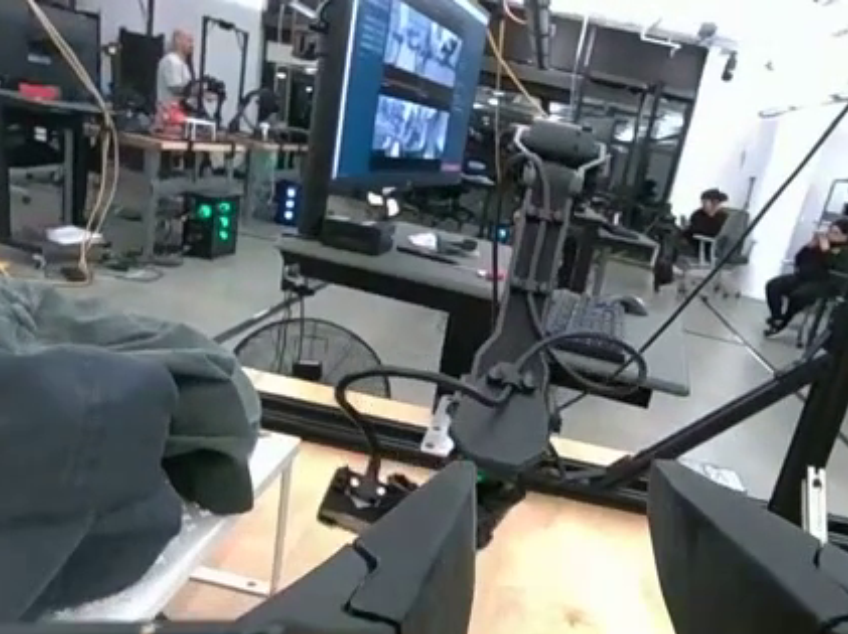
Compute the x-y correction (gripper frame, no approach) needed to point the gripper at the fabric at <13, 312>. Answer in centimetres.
Shift 24.5 centimetres to the left and 2.5 centimetres down.
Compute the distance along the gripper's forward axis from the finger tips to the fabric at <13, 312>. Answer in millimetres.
That'd be 205 millimetres.
